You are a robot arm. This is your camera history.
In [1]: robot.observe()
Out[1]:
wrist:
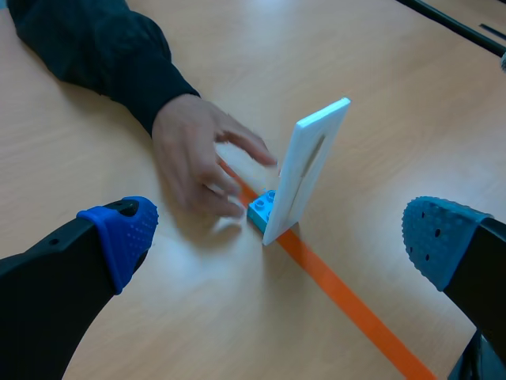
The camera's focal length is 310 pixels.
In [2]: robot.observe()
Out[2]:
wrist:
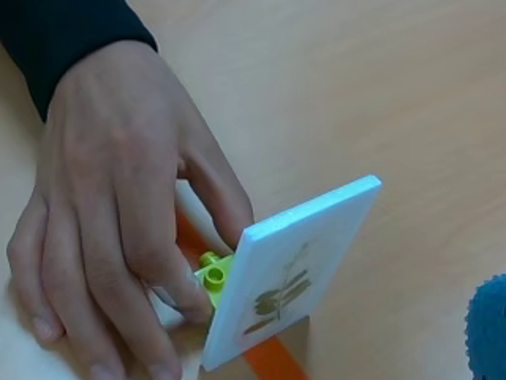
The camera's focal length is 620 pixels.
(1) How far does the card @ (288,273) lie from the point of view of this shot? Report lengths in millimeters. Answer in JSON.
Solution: {"answer_mm": 232}
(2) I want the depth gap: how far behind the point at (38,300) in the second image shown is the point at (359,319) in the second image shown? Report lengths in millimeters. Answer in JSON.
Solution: {"answer_mm": 43}
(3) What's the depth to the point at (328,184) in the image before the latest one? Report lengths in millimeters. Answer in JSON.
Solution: {"answer_mm": 333}
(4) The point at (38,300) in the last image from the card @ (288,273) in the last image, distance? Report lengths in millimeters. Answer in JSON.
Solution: {"answer_mm": 105}
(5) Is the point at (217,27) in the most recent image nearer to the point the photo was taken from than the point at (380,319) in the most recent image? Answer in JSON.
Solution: {"answer": false}
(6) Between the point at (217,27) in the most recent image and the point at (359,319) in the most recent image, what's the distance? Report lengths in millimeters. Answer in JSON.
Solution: {"answer_mm": 198}
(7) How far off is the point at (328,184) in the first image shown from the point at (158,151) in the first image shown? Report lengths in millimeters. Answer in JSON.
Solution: {"answer_mm": 176}
